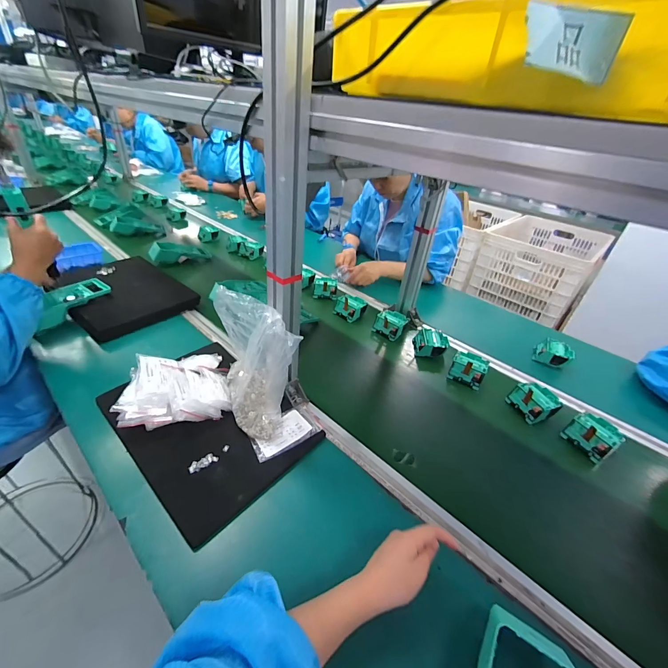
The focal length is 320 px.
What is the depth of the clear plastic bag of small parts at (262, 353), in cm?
53.8
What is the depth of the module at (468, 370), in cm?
74.2
